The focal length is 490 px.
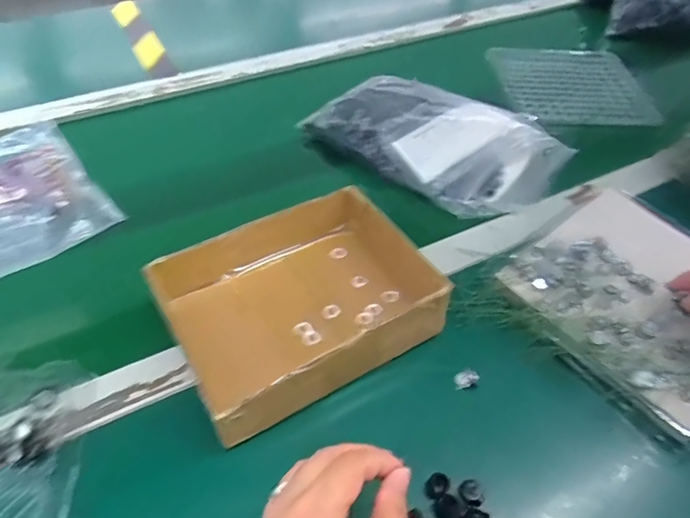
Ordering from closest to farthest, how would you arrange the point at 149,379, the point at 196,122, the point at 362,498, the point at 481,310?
1. the point at 362,498
2. the point at 149,379
3. the point at 481,310
4. the point at 196,122

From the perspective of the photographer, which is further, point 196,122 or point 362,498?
point 196,122

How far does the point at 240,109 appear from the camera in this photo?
2.307 ft

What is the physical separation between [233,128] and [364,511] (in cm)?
59.7

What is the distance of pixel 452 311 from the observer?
441 millimetres

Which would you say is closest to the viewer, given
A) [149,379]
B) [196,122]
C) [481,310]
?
[149,379]

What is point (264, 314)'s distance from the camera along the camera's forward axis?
45.3 centimetres

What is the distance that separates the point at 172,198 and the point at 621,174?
648 millimetres

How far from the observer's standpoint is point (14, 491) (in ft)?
1.094

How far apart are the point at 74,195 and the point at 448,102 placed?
0.448m

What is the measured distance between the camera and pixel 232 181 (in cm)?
74.4

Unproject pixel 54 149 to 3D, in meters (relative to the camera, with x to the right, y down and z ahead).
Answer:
(-0.334, -0.125, 0.559)

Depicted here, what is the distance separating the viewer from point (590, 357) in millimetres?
401

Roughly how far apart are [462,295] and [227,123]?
456 millimetres

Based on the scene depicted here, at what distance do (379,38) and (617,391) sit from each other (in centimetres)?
63.7

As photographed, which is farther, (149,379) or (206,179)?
(206,179)

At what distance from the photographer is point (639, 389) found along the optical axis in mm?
384

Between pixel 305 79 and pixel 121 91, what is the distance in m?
0.279

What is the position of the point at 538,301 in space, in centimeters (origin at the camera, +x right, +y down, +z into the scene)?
(17.5, 3.8, 43.9)

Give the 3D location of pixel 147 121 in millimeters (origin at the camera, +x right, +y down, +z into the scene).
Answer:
(-290, -202, 717)

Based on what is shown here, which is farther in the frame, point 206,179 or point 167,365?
point 206,179

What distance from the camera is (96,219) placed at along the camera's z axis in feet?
1.683

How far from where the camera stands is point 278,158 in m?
0.697
